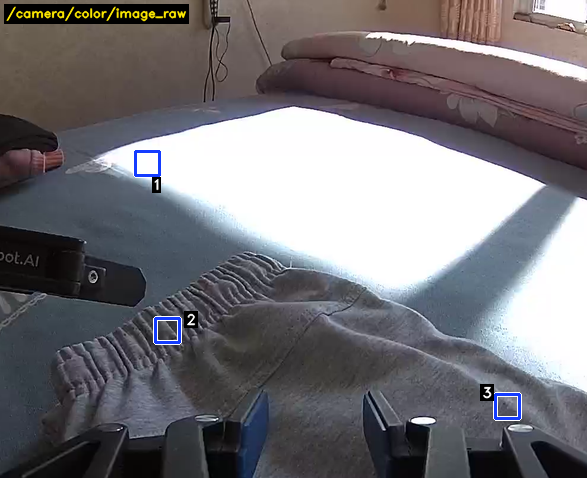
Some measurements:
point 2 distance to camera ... 9 in
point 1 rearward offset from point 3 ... 18 in
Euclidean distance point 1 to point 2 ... 18 in
